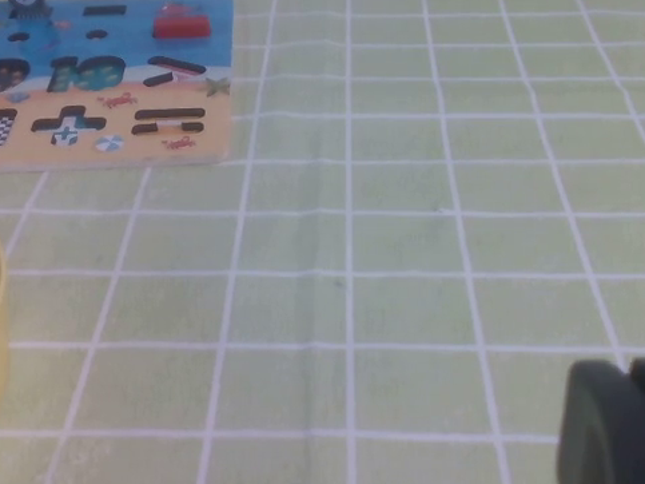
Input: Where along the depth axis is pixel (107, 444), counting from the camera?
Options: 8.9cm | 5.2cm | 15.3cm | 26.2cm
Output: 26.2cm
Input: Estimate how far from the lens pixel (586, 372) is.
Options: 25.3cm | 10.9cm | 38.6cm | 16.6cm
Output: 10.9cm
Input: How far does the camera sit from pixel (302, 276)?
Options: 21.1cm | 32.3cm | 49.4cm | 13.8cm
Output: 32.3cm
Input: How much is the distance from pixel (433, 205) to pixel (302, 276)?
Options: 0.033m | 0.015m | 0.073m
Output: 0.073m
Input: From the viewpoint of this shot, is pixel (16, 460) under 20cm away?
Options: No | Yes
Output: No
